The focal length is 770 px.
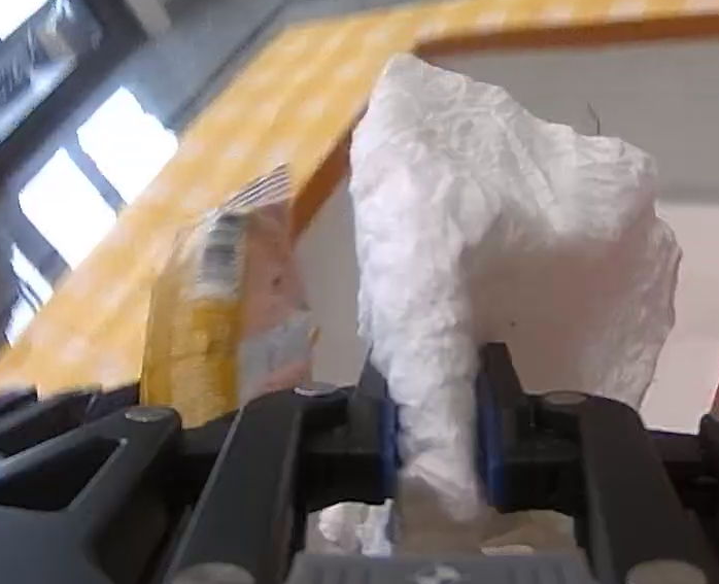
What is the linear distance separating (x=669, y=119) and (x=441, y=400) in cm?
28.1

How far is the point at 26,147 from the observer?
8.269ft

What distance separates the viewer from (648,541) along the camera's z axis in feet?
0.205

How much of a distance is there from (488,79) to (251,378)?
0.235 m

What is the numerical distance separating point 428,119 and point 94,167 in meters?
2.140

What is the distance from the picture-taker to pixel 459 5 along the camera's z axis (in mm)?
656

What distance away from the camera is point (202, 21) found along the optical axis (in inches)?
99.97

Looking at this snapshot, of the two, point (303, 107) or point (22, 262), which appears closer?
point (303, 107)

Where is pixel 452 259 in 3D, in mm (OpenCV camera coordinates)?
(14, -5, 117)

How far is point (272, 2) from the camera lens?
7.522 ft

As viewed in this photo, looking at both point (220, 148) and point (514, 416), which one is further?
point (220, 148)

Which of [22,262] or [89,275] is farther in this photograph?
[22,262]

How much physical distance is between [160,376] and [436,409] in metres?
0.129

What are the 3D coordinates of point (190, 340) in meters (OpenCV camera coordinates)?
(-0.048, 0.014, 0.216)

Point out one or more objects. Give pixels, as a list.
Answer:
- crumpled white paper tissue [507, 226]

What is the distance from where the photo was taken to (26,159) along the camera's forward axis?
2505 mm

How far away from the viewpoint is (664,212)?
0.370m

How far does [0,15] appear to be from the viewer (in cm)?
306.0
